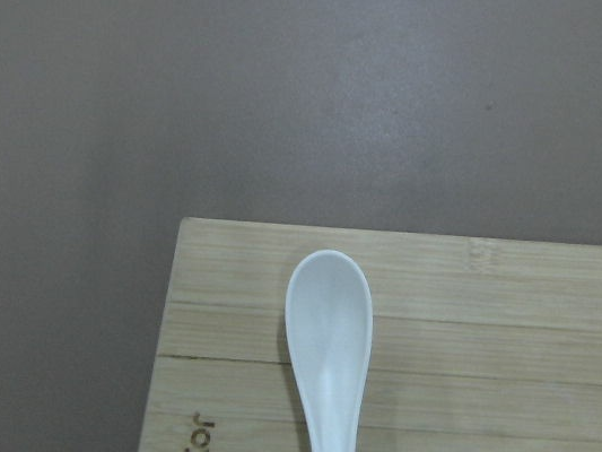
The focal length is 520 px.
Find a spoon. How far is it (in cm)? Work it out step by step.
Location: (329, 305)
Opposite edges: (289, 350), (369, 350)
Size in the image = 369 - 289 = 80 px
Actual size ≈ 3.3 cm
Depth = focal length * actual size / size in the image = 520 * 3.3 / 80 = 21.4 cm
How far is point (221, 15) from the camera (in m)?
0.323
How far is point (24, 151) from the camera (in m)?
0.275
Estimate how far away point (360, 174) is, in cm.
28.0
